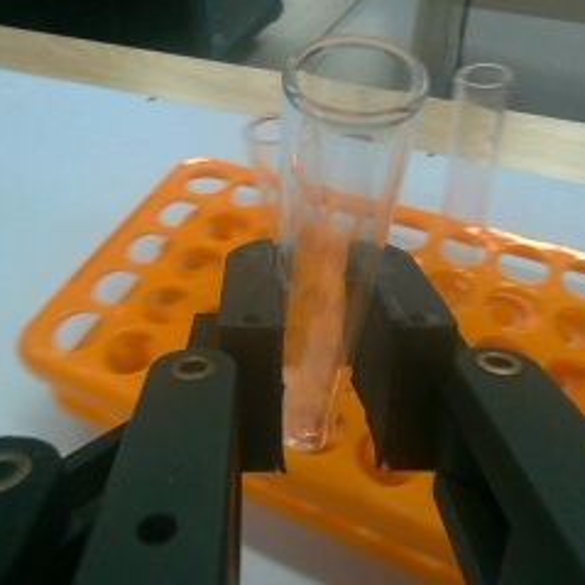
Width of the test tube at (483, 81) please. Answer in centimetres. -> Around 1.4 centimetres, I'd say.
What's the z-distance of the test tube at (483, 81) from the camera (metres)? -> Around 0.152 metres.
